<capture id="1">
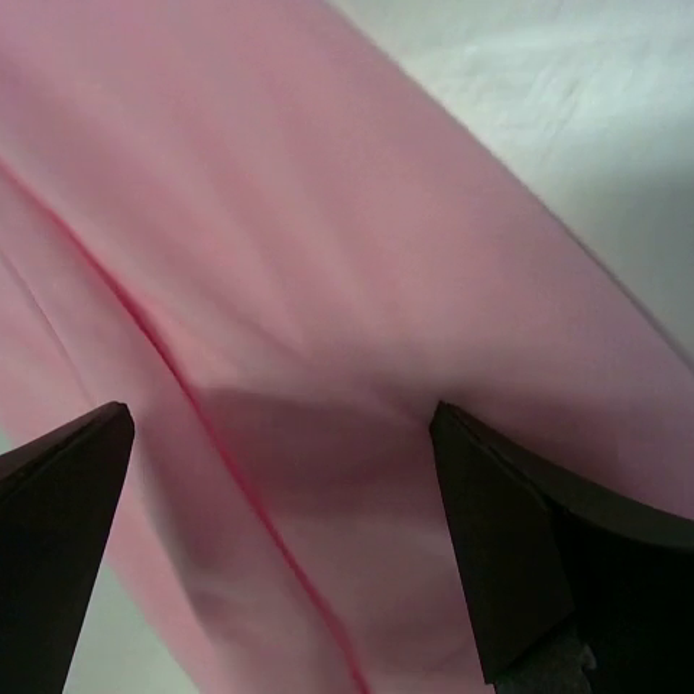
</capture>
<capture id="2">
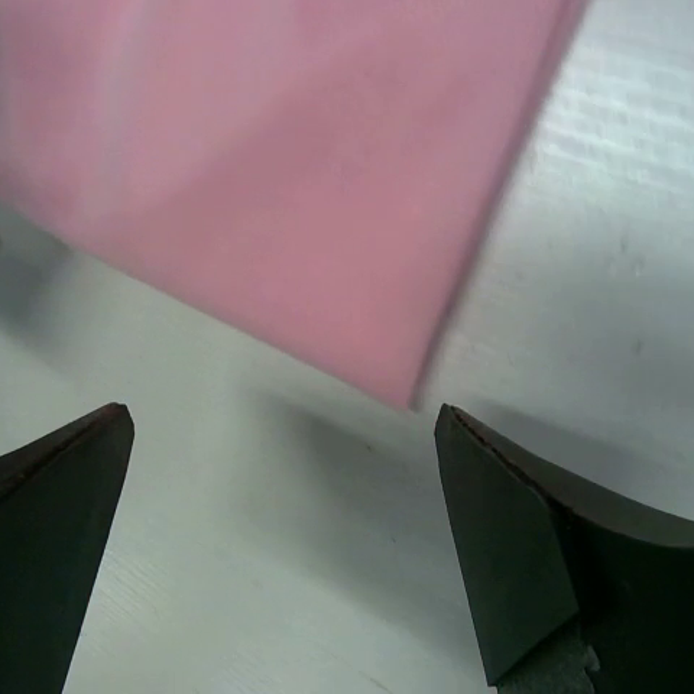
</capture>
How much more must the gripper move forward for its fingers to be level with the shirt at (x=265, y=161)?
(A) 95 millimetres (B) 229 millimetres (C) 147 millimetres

(A)

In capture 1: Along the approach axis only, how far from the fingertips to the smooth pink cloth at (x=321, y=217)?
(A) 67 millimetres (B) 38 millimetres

(B)

